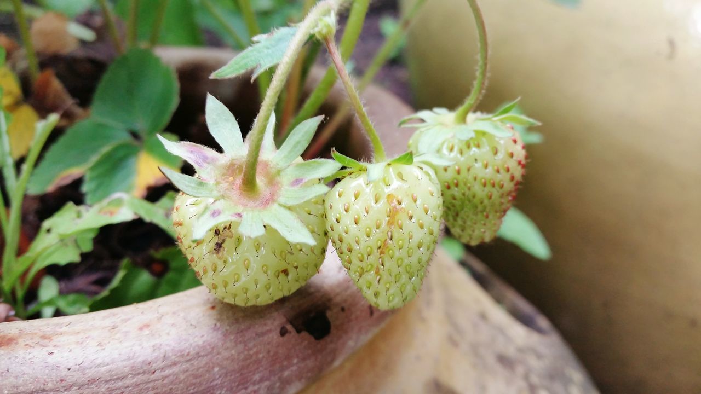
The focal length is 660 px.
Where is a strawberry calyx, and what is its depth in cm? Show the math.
Location: (270, 178)
Opposite edges: (161, 168), (325, 192)
Apparent size = sqrt((325 - 161)^2 + (192 - 168)^2) = 166 px
True size: about 2.9 cm
Distance = focal length * true size / apparent size = 660 * 2.9 / 166 = 11.5 cm
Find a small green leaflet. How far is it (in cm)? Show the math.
Location: (258, 54)
Opposite edges: (213, 79), (297, 32)
Apparent size = sqrt((297 - 213)^2 + (79 - 32)^2) = 96 px
True size: about 1.7 cm
Distance = focal length * true size / apparent size = 660 * 1.7 / 96 = 11.7 cm
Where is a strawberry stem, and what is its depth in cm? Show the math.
Location: (355, 99)
Opposite edges: (327, 37), (383, 161)
Apparent size = sqrt((383 - 327)^2 + (161 - 37)^2) = 136 px
True size: about 2.4 cm
Distance = focal length * true size / apparent size = 660 * 2.4 / 136 = 11.6 cm
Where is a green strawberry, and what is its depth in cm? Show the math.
Location: (246, 221)
Opposite edges: (215, 99), (267, 302)
Apparent size = sqrt((267 - 215)^2 + (302 - 99)^2) = 210 px
True size: about 3.7 cm
Distance = focal length * true size / apparent size = 660 * 3.7 / 210 = 11.6 cm
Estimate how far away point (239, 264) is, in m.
0.114
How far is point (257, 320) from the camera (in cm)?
12.8
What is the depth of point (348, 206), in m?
0.112
